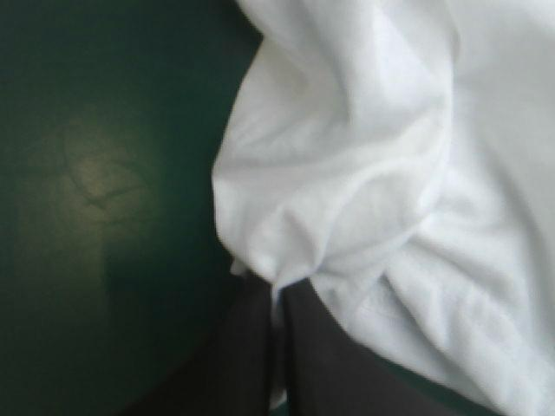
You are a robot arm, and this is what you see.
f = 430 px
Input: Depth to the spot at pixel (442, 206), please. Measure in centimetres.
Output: 12.3
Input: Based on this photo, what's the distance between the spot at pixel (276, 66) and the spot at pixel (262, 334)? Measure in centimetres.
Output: 6.9
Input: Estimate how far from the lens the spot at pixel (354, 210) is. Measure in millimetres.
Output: 113
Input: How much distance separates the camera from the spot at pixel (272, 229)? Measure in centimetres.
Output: 11.1
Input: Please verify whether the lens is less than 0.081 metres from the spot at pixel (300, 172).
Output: nope
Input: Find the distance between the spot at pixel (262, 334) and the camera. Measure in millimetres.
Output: 84
